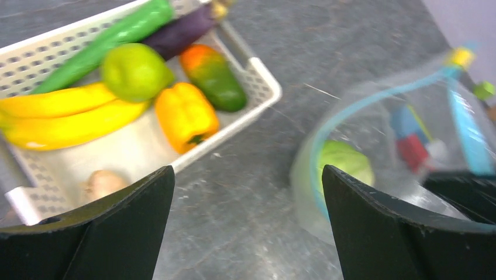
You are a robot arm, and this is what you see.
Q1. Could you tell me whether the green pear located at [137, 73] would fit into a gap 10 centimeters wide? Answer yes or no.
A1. yes

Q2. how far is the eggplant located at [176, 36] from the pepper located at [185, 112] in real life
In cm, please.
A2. 10.5

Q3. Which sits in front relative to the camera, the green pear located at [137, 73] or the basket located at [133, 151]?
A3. green pear

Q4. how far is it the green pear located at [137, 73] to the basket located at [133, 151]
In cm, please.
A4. 11.3

